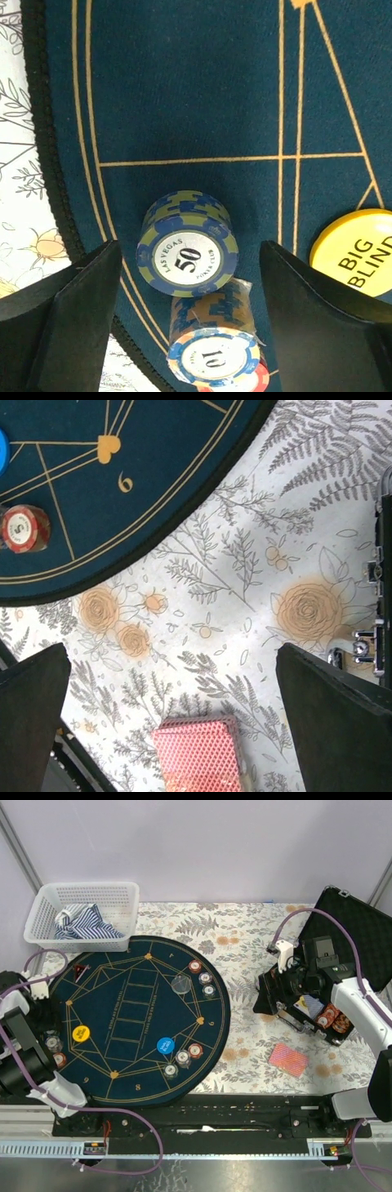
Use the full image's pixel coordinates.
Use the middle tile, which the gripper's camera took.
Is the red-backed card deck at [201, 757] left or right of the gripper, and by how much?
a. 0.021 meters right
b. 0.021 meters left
a
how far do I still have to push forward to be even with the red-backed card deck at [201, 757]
0.006 meters
